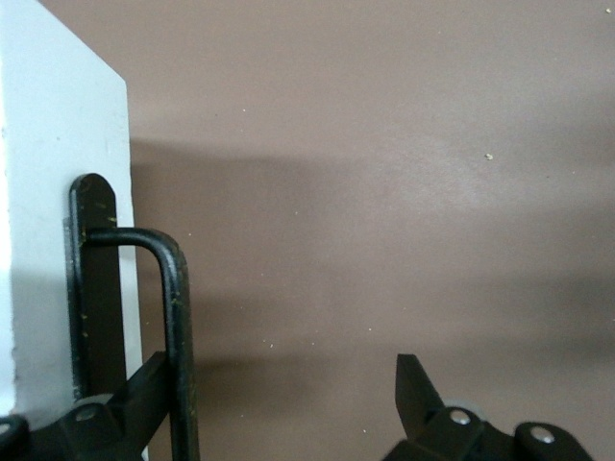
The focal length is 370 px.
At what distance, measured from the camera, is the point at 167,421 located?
11.47 inches

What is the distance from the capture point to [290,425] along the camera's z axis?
0.290 m

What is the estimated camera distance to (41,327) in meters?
0.124

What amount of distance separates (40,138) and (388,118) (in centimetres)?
23.4

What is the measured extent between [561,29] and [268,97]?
240 millimetres

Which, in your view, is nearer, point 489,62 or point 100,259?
point 100,259

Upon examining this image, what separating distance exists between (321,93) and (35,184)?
0.218 m

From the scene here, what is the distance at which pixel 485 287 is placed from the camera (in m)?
0.292

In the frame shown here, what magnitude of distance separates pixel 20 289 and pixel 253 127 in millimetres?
209

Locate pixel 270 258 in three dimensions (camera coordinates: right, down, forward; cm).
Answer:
(-3.1, 1.9, 29.2)

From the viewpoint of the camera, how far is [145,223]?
293 mm

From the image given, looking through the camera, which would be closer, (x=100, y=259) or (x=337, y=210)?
(x=100, y=259)

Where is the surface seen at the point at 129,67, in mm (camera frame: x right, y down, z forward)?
(-144, -133, 294)

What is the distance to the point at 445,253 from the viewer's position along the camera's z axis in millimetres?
292

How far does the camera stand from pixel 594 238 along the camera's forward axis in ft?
0.961

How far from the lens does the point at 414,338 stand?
29.1 cm

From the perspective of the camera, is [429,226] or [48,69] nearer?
[48,69]

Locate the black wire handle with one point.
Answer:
(172,326)
